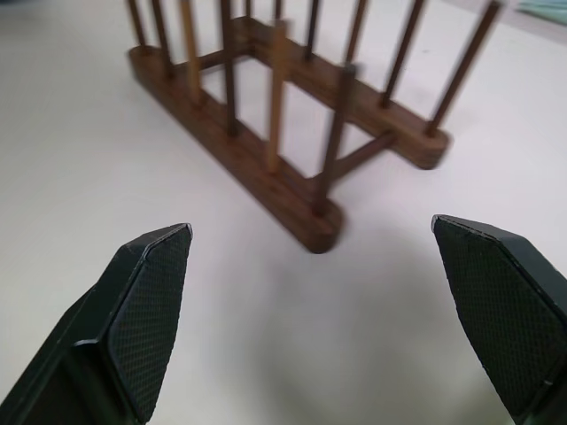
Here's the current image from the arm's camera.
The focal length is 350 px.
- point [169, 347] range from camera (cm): 8.2
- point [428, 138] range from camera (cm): 21.3
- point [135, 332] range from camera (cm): 6.6
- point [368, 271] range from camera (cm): 16.6
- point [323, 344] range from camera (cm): 14.6
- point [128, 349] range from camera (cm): 6.3
